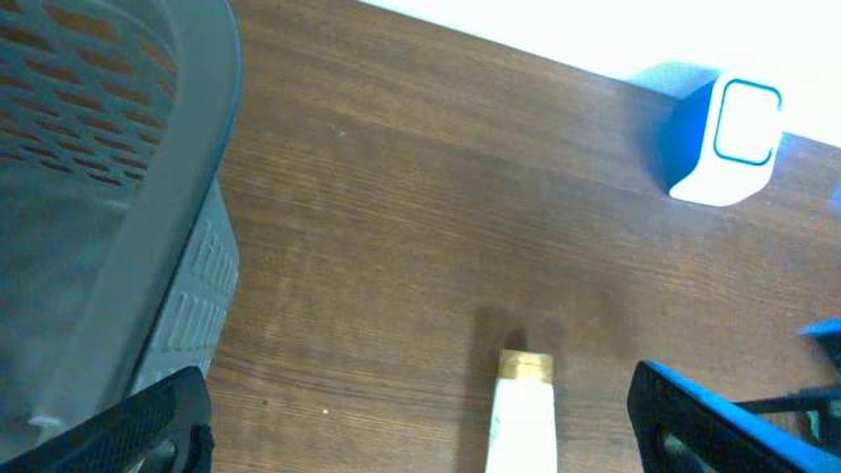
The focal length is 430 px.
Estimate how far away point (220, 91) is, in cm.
13.0
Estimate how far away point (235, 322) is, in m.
0.374
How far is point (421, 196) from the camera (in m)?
0.441
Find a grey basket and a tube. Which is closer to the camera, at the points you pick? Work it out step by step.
Grey basket: at (121, 67), depth ≈ 20.4 cm
Tube: at (521, 444), depth ≈ 36.7 cm
Depths: 20.4 < 36.7
Closer to the camera: grey basket
